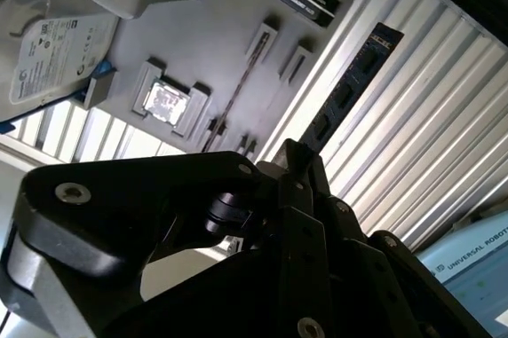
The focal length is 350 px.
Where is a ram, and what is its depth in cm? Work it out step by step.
Position in the image: (353, 80)
Endpoints: (309, 146), (391, 28)
Size in pixels = sqrt((391 - 309)^2 + (146 - 28)^2) = 144 px
True size ≈ 5.7 cm
Depth = focal length * true size / size in pixels = 350 * 5.7 / 144 = 13.9 cm
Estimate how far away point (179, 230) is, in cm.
9.8
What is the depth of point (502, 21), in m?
0.182
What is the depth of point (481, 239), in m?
0.378
